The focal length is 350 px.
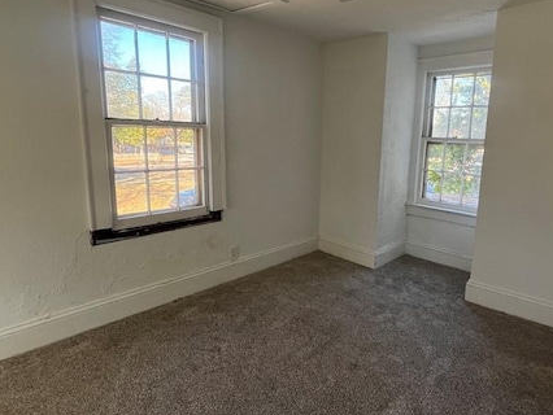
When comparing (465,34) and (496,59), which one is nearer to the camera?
(496,59)

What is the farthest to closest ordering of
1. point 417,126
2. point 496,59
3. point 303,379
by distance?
point 417,126 > point 496,59 > point 303,379

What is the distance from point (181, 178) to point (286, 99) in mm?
1261

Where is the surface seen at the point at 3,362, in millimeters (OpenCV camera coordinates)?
(-1500, 858, 2207)

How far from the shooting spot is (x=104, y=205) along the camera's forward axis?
2420 millimetres

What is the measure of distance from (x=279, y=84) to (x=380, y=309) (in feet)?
7.11

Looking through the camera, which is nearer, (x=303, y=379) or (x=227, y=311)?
(x=303, y=379)

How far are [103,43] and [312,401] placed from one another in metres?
2.43

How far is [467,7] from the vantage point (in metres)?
2.25

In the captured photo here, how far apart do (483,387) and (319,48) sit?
3184 millimetres

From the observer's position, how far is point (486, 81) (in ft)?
9.85

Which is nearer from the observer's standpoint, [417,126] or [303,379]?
[303,379]

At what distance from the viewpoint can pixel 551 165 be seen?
6.97 ft

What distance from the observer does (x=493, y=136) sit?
2368mm

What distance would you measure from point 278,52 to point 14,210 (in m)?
2.29

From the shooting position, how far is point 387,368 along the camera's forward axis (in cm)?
197

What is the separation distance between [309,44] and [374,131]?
1.10 meters

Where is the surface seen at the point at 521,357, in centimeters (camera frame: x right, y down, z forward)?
(150, 91, 198)

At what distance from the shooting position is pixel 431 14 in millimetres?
2455

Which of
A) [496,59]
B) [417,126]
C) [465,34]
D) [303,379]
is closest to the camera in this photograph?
[303,379]

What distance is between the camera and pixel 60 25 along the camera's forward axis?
2.11 metres

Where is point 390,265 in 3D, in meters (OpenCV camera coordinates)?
(1.18, 0.59, 3.45)

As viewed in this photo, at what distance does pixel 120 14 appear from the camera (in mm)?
2312
